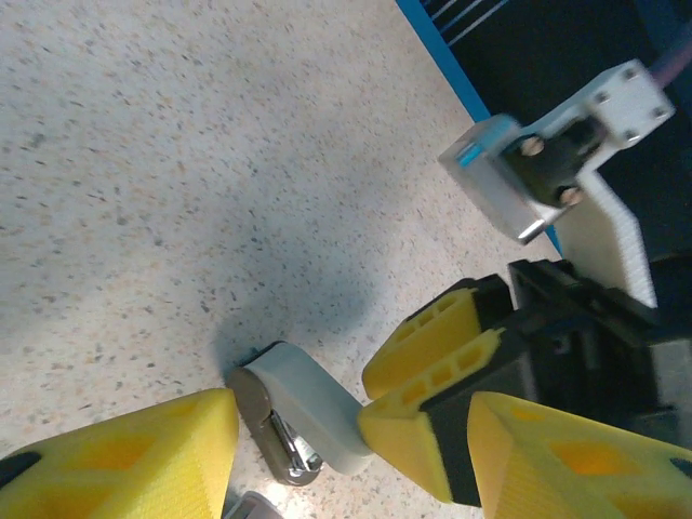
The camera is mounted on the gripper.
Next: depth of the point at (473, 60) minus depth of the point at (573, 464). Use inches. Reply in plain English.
Seen from the camera, the point at (473, 60) lies further off than the point at (573, 464) by about 17.7 inches.
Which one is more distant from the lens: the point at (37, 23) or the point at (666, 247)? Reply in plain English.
Of the two, the point at (37, 23) and the point at (666, 247), the farther is the point at (666, 247).
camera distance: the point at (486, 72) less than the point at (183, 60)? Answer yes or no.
No.
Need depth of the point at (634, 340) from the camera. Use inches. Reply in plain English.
Measured from the camera, the point at (634, 340) is 4.6 inches away.
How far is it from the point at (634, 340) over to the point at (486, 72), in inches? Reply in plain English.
The direct distance between the point at (634, 340) and the point at (486, 72) works out to 19.2 inches.
